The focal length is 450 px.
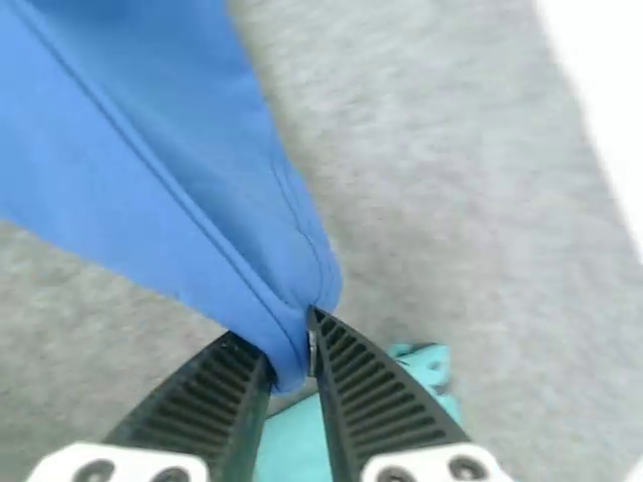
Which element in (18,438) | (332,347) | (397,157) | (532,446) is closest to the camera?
(332,347)

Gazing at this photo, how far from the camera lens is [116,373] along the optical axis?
0.916 feet

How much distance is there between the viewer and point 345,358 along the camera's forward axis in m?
0.11

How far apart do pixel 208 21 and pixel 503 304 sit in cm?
32.1

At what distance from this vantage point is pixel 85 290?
26.8cm

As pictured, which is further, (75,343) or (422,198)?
(422,198)

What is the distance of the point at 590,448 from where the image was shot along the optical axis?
0.47 meters

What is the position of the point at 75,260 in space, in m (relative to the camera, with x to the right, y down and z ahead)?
(-0.148, 0.011, 0.264)

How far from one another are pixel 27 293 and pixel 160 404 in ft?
0.71

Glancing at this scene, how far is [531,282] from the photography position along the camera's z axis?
412 millimetres

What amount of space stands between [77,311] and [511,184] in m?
0.34

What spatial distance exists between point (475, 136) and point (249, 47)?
19.0 centimetres

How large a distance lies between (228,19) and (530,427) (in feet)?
1.41

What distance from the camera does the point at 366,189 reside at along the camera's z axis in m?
0.33

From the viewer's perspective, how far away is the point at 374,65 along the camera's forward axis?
32.4 cm

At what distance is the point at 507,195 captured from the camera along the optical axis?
1.275 ft

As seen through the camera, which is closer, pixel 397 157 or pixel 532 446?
pixel 397 157

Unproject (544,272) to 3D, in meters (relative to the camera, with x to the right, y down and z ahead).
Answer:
(0.195, 0.028, 0.417)

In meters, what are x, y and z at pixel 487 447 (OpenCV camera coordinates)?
(0.142, 0.187, 0.414)

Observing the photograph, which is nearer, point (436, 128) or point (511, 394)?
point (436, 128)

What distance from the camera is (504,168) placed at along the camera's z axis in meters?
0.38

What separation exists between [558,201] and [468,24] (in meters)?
0.18

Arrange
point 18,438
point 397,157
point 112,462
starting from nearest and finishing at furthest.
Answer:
point 112,462 < point 18,438 < point 397,157
